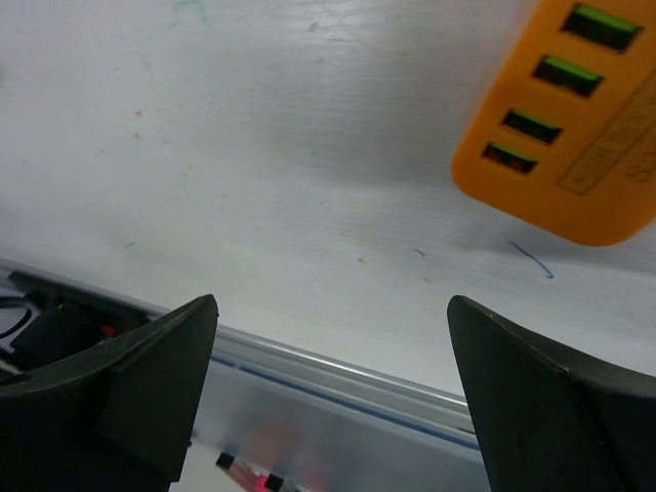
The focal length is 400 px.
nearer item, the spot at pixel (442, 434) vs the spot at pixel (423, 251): The spot at pixel (423, 251)
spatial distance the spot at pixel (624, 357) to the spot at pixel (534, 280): 0.058 m
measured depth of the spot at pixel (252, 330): 0.311 m
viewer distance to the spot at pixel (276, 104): 0.147 m
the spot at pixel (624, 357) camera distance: 0.173 m
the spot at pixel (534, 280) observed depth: 0.161 m
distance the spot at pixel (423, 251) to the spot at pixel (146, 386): 0.120 m
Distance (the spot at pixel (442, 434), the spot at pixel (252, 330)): 0.165 m
